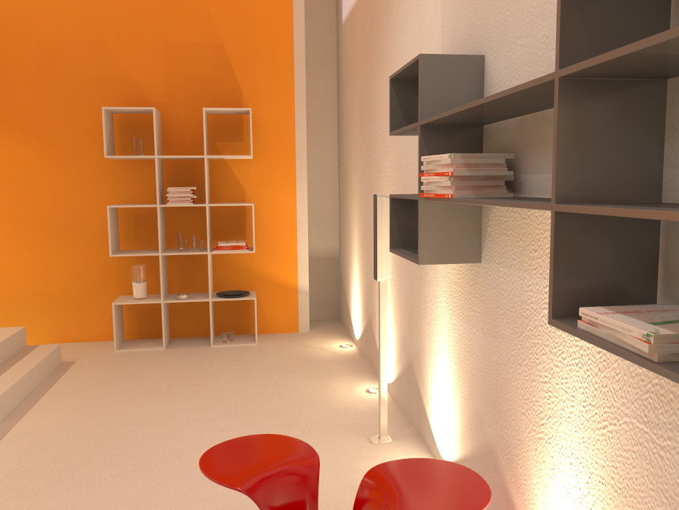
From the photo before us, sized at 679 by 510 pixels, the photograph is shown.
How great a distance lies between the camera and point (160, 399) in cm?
395

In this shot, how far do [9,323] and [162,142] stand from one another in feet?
6.76

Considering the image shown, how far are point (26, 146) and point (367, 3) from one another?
10.1ft

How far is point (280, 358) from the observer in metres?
4.87

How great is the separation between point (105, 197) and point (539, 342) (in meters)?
4.39

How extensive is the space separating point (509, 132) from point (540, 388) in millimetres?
863

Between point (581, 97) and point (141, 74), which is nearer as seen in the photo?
point (581, 97)

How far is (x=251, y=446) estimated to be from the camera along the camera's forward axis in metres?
2.16

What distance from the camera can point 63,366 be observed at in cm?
470

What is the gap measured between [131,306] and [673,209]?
5073mm

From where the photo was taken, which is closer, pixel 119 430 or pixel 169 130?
pixel 119 430

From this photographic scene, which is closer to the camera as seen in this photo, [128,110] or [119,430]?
[119,430]

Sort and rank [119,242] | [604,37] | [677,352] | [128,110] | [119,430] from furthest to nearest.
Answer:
[119,242], [128,110], [119,430], [604,37], [677,352]

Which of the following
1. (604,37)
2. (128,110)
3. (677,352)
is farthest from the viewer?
(128,110)

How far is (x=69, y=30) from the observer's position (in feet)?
16.8

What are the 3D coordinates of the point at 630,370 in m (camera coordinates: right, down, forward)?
(0.70, 0.28, 1.47)

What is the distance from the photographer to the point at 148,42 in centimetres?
524

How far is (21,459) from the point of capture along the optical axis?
10.2 feet

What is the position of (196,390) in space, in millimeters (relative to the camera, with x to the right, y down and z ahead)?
(-964, 910, 4128)

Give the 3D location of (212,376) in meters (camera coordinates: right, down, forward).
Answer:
(-0.92, 0.88, 4.41)

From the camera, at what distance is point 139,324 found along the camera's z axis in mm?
5491

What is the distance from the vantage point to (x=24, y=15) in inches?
199

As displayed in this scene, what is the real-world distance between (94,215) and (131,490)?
315 cm
